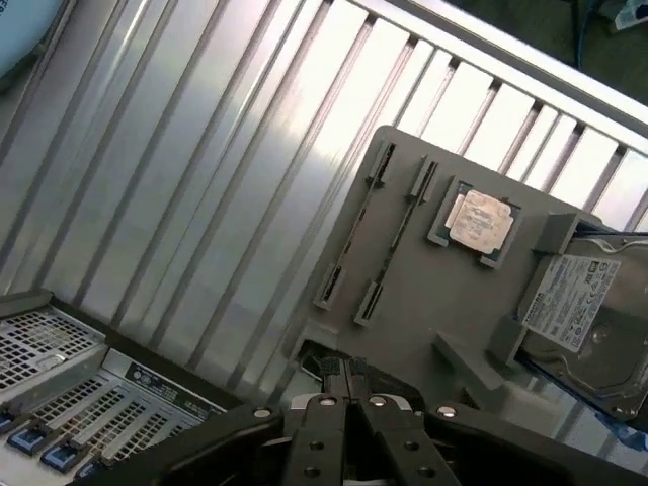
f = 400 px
Input: Determine whether the spot at x=457, y=158 is positioned at a distance of less than 30 inches from the camera. Return a boolean.
Output: True
Input: The spot at x=210, y=287 is how far from the camera?
Output: That's 13.8 inches.
Input: Please tell me the depth of the spot at x=269, y=71 as seen from the camera.
Output: Roughly 13.4 inches from the viewpoint.
Input: Tell me how far it is between the spot at x=210, y=287 and the spot at x=269, y=71.
Output: It's about 7.6 inches.
Input: Quick one: depth of the spot at x=134, y=446?
Output: The camera is 10.8 inches from the spot at x=134, y=446.
Input: I'm checking: the spot at x=343, y=20 further than 5.8 inches from the camera? Return a boolean.
Output: True
Input: Range to the spot at x=281, y=389?
Output: It's roughly 13.9 inches from the lens.
Input: I'd like the distance from the camera to the spot at x=93, y=224.
Output: I'd say 13.8 inches.
